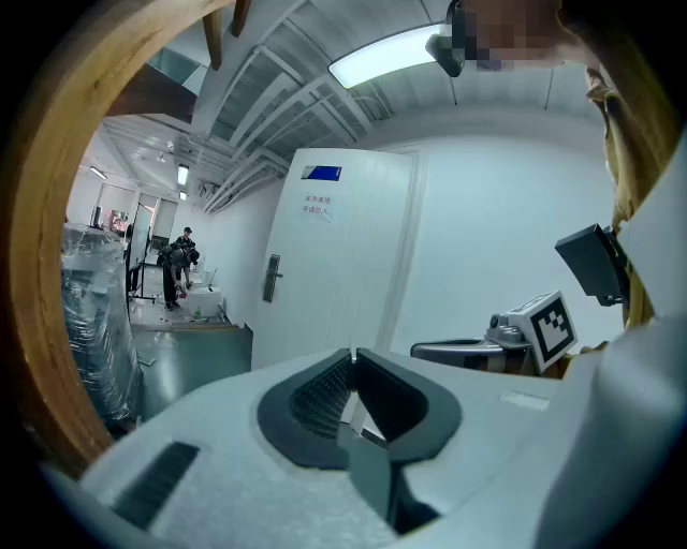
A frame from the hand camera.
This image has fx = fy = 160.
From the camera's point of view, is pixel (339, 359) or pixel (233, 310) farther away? Pixel (233, 310)
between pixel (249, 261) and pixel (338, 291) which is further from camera Pixel (249, 261)
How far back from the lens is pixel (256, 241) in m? Approximately 2.24 m
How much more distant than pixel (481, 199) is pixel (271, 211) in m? Approximately 1.38 m
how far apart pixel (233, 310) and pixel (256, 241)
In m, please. Approximately 1.37 m
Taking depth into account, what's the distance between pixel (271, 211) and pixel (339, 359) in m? Approximately 2.41 m
